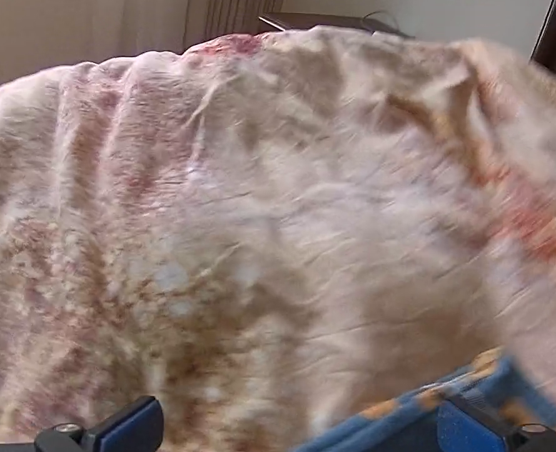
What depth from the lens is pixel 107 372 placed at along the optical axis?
0.175 m

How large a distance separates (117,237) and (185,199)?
0.141 ft

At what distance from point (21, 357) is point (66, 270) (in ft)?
0.159

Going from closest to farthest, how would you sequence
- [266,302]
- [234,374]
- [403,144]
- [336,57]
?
1. [234,374]
2. [266,302]
3. [403,144]
4. [336,57]

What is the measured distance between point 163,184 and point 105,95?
10.8 centimetres

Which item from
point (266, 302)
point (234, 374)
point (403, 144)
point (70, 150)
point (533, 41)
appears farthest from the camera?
point (533, 41)

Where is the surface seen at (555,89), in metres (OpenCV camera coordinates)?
(0.359, -0.192, 0.518)

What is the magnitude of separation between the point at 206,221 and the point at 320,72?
0.663 ft

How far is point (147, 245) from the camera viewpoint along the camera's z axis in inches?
8.67

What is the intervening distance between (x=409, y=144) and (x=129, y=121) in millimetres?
198

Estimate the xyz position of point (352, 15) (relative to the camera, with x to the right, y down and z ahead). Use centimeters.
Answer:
(21.1, -63.2, 127.7)

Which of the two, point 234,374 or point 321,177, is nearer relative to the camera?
point 234,374

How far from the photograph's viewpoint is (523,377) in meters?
0.196

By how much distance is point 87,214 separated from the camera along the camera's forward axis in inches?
9.11

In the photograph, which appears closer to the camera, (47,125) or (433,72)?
(47,125)

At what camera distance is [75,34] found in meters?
1.315

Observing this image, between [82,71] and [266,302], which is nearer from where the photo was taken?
[266,302]

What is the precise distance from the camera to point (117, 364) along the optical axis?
0.179 m

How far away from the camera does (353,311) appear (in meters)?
0.214

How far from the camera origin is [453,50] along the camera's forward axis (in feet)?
1.827

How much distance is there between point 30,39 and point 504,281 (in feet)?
4.850

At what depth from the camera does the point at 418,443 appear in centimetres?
17.4

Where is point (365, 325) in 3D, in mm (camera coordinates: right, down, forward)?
(41, 46, 209)
